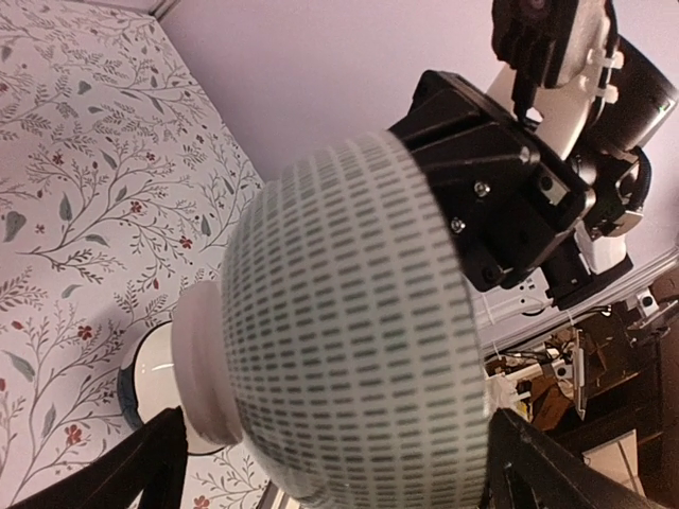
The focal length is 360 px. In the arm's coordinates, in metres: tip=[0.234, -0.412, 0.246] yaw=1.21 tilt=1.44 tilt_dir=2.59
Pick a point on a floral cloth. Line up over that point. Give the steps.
Floral cloth: at (128, 185)
Going straight down, the gripper lands at: (70, 468)
Gap right in the image ≈ -0.081 m, ignoring height (the point only appears right of the landing spot because of the viewpoint)
Gap up in the image ≈ 0.291 m
Image right, in the arm's axes = (cos(yaw), sin(yaw)) = (cos(1.21), sin(1.21)) = (0.353, 0.936)
Image up, in the arm's axes = (-sin(yaw), cos(yaw)) = (-0.936, 0.353)
Move = gap right × image right + gap up × image up = -0.081 × (0.353, 0.936) + 0.291 × (-0.936, 0.353) = (-0.301, 0.027) m
Target = tip + move = (0.234, -0.412) + (-0.301, 0.027) = (-0.067, -0.385) m
Distance to move = √((-0.301)² + 0.027²) = 0.302 m
Lined up already (within 0.02 m)? 0.302 ≥ 0.02, so no
